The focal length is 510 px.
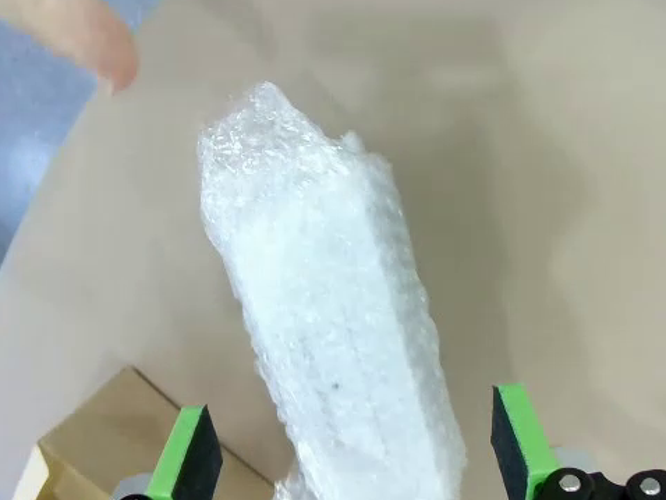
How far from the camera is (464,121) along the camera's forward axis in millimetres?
211

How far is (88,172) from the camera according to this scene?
0.843ft

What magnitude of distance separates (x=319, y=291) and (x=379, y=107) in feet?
0.324

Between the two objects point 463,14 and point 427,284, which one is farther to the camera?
point 427,284

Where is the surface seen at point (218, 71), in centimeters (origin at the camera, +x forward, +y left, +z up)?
(22.9, 5.5, 8.6)

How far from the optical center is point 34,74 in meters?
1.292

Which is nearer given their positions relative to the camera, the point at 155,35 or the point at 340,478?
the point at 340,478

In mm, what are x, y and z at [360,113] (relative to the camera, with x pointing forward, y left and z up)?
(220, -12, 61)

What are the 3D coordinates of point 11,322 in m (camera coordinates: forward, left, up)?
(0.301, 0.224, -0.049)

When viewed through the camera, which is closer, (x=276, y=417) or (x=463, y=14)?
(x=463, y=14)

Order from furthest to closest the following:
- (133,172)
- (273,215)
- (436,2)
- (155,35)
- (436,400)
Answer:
1. (133,172)
2. (155,35)
3. (436,2)
4. (436,400)
5. (273,215)

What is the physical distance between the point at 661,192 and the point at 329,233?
15.8 centimetres

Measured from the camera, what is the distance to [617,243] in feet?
0.680

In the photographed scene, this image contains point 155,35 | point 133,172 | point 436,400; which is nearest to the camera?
point 436,400

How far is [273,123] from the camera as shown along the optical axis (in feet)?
0.498

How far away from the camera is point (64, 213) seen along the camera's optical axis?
26.7 cm

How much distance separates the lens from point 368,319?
160 millimetres

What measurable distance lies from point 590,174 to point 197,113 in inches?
7.33

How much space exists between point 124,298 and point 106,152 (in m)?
0.083

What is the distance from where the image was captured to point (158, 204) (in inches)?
9.92

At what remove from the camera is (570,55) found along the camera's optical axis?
193 millimetres

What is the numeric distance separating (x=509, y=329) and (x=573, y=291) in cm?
3.6

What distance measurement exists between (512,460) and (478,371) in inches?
5.04
